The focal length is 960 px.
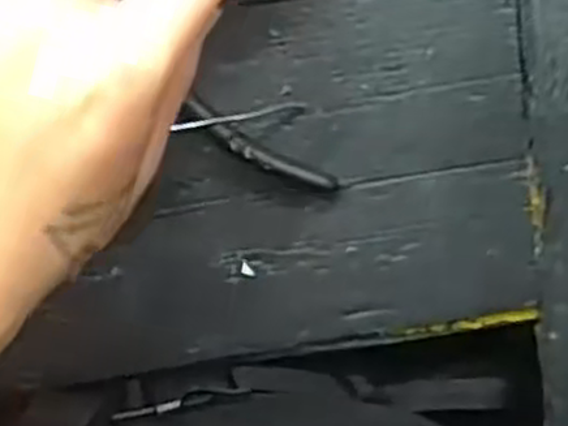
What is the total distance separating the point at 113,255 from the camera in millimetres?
397

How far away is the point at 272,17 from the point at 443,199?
0.337 feet

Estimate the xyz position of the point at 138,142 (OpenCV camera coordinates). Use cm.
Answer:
(-4.2, -2.0, 27.6)

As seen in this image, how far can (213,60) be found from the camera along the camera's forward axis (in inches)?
15.09

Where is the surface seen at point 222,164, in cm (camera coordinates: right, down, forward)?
(-2.5, -2.0, 39.1)

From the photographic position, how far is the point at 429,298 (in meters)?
0.408

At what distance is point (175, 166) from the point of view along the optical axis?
1.278ft

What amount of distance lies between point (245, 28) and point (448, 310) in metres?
0.146

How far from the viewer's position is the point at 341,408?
40.7 centimetres

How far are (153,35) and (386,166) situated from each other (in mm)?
159

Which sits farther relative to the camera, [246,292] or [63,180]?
[246,292]

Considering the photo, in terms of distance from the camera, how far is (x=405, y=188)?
398 millimetres

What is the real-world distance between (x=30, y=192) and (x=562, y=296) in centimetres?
24.2

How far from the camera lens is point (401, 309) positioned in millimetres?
409

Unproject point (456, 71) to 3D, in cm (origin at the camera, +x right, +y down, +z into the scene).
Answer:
(7.0, -5.8, 38.9)

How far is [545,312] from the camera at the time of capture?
1.362 ft

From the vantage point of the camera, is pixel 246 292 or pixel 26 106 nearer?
pixel 26 106

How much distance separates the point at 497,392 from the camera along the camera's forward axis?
17.90 inches

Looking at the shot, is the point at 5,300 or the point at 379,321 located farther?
the point at 379,321

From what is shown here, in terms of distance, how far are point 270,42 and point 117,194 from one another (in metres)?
0.127

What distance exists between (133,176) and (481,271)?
17.9 cm
